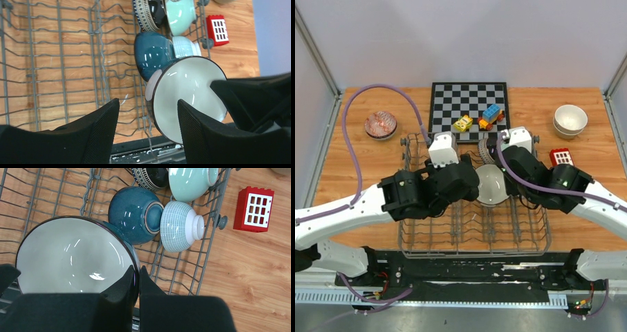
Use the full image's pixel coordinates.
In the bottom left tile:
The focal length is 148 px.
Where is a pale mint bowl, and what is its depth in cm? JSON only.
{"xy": [189, 182], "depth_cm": 27.7}
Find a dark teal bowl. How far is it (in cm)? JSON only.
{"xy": [135, 214], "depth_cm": 25.6}
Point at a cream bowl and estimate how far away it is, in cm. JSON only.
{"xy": [73, 257], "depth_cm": 16.4}
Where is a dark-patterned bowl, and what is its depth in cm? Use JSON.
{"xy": [150, 176], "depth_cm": 28.6}
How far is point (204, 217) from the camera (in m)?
0.37
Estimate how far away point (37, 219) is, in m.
0.36
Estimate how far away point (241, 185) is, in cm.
37.1
